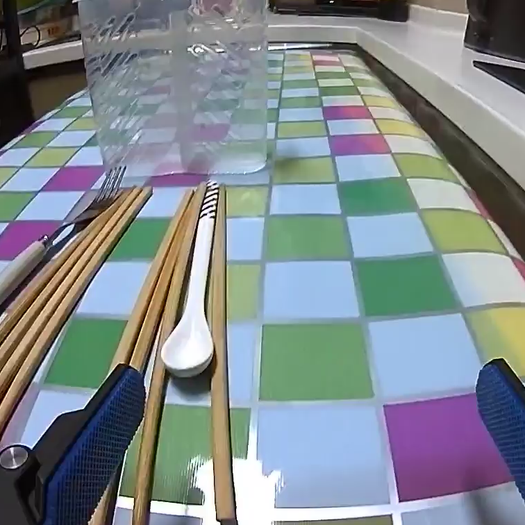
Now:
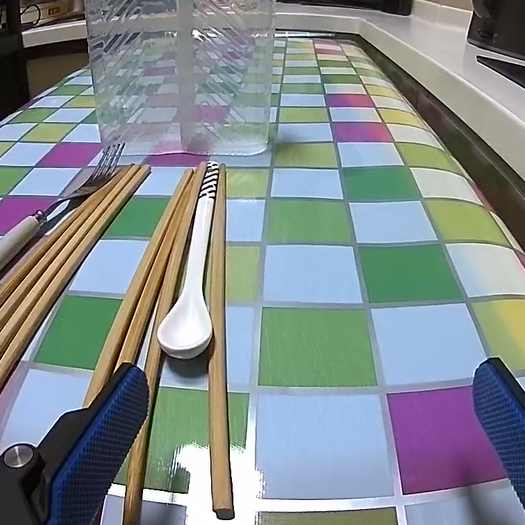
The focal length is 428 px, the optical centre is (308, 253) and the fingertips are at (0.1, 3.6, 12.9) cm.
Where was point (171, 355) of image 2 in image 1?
[174, 374]
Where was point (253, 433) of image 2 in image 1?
[254, 446]
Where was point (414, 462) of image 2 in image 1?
[410, 471]
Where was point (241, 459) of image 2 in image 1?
[243, 471]
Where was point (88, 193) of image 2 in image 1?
[92, 216]
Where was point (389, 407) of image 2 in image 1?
[386, 418]
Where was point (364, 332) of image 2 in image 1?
[361, 345]
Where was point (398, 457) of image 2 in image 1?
[394, 466]
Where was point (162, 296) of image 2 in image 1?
[166, 317]
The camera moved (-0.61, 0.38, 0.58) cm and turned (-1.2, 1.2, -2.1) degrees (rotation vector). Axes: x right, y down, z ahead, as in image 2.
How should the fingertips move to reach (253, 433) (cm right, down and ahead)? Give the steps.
Match in image 1: (254, 446)
Lens distortion: too large to triangulate
Depth by eye ≈ 14.4 cm
Right of the camera ≈ -2.0 cm
Down from the camera ≈ 6.5 cm
From the fingertips = (right, down, depth) - fingertips = (-2.0, 6.5, 14.4) - (0.1, 3.6, 12.9) = (-2.1, 2.9, 1.5) cm
Would the fingertips close on that exact spot? no
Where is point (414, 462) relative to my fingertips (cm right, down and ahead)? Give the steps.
Match in image 1: (410, 471)
Lens distortion: large, but it mostly cancels out here
With the camera's turn undone = (410, 471) rotated by (1.2, -1.2, 2.1) degrees = (392, 462)
Shift in x = 392 - 414 = -22 px
Pixels from centre = 392 - 308 = 84 px
Depth = (focal length × move right - pixels from centre × move ahead) / shift = (428 × (-0.61) - 84 × 0.58) / (-22) = (-261.08 - 48.72) / (-22) = -309.8 / (-22) = 14.1 cm
Right of the camera ≈ 3.9 cm
Down from the camera ≈ 7.8 cm
From the fingertips = (right, down, depth) - fingertips = (3.9, 7.8, 14.1) - (0.1, 3.6, 12.9) = (3.8, 4.2, 1.2) cm
Would the fingertips close on that exact spot? no
